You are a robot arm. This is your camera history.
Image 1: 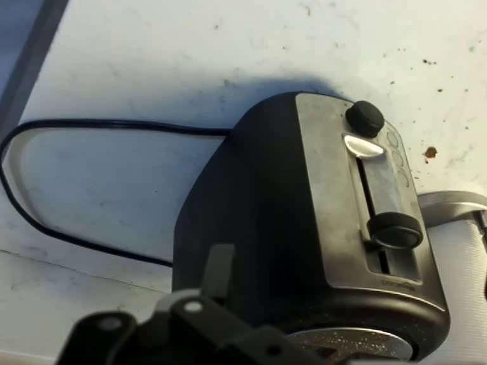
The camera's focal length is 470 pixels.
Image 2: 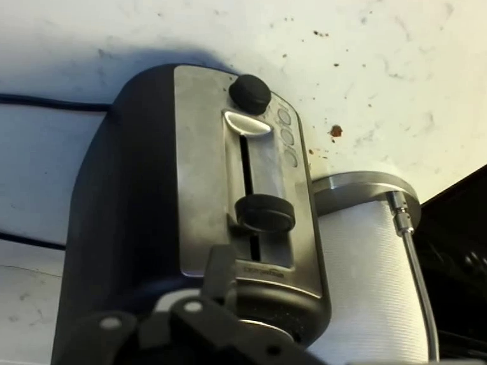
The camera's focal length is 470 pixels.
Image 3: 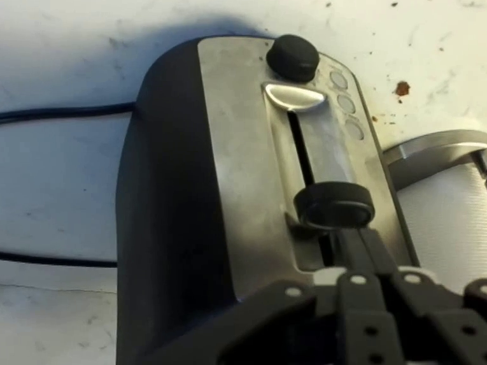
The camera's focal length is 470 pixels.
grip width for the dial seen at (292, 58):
2.8 cm
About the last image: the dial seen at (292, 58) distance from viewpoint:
24.9 cm
